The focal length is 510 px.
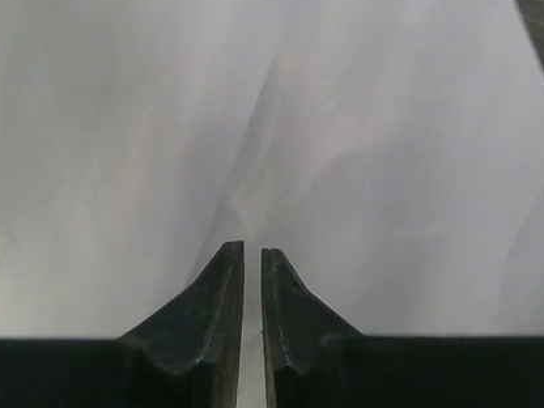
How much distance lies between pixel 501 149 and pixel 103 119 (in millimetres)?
143

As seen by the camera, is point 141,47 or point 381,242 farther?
point 381,242

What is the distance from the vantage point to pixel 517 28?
0.594 feet

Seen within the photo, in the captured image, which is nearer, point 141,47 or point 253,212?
point 141,47

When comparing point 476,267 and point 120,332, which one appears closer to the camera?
point 120,332

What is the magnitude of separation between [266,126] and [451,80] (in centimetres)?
6.8

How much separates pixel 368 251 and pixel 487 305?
6.7 centimetres

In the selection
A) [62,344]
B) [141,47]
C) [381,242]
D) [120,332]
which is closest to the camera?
[62,344]

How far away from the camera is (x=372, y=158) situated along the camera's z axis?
18.0 cm

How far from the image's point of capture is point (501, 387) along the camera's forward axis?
0.109ft

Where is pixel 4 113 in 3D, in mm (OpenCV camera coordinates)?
(-76, -26, 142)

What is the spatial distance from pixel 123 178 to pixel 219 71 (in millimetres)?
44

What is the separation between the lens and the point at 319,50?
0.531 feet

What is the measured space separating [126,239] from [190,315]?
78 mm

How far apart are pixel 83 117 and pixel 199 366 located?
4.08 inches

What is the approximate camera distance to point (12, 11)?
0.135 metres

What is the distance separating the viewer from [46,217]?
15.5 cm

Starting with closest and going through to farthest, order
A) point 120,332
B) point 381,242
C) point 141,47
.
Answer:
1. point 141,47
2. point 120,332
3. point 381,242

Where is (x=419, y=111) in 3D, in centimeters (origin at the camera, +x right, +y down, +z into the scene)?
(5.1, -3.2, 17.8)

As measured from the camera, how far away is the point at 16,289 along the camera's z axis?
160mm

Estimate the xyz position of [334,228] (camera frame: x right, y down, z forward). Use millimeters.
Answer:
(22, 9, 185)

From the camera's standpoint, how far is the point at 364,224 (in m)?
0.189

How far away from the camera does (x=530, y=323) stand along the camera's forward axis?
230mm
